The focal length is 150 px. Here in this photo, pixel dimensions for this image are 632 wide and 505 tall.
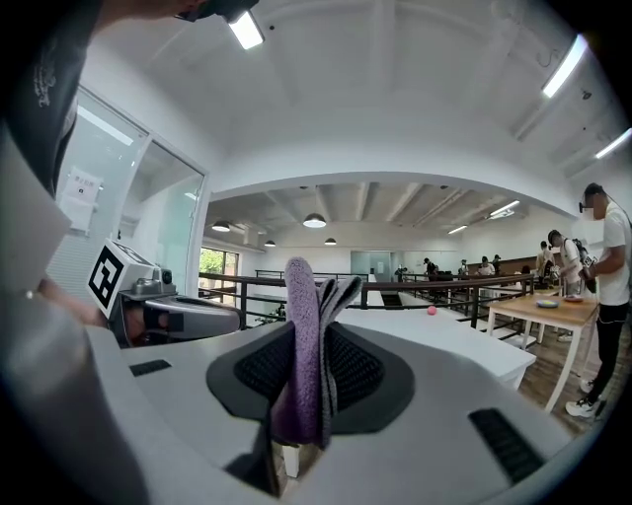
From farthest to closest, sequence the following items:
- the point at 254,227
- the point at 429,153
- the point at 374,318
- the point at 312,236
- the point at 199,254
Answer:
the point at 312,236 > the point at 254,227 > the point at 199,254 > the point at 429,153 > the point at 374,318

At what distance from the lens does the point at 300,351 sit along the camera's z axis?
0.092 m

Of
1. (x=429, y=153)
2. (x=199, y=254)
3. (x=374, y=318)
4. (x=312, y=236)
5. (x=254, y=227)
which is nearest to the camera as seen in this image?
(x=374, y=318)

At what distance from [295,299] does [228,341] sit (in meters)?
0.052

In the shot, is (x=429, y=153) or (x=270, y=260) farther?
(x=270, y=260)

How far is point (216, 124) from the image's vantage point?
5.644 feet

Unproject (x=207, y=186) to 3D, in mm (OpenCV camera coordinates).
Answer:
(-1602, -934, 1825)

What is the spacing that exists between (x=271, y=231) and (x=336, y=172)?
19.885ft

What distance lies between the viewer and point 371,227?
6.547 metres

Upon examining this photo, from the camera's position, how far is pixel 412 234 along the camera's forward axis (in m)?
6.134

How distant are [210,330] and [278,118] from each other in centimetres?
286.2

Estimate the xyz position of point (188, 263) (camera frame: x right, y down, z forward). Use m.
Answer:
(-1.671, 0.181, 1.591)

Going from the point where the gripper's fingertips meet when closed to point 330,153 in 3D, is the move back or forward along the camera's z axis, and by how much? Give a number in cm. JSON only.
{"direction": "forward", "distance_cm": 156.1}

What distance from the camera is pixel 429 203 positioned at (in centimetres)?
451.6

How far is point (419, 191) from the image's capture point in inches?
157.51

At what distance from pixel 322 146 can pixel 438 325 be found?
2202mm

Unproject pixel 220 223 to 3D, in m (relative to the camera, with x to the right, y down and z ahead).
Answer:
(-2.893, -0.806, 4.033)

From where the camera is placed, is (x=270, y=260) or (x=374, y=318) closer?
(x=374, y=318)

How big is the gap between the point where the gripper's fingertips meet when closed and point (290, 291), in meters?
0.025

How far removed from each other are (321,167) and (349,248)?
203.57 inches

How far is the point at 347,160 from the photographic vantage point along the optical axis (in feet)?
5.267

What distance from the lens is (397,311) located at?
120.1cm

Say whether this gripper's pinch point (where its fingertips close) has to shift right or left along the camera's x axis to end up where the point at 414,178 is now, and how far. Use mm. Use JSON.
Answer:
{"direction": "right", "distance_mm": 1170}

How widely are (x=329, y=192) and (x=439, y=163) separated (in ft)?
12.348

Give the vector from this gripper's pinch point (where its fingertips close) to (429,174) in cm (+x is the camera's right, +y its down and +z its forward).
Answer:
(130.3, -92.9, 126.5)

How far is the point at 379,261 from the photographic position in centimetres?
655.3
